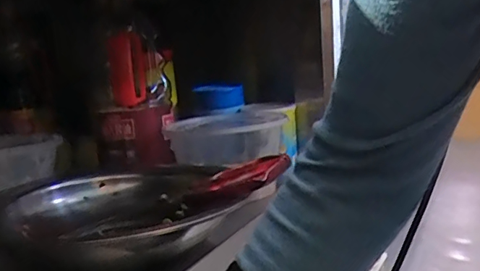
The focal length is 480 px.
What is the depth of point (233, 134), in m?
0.670
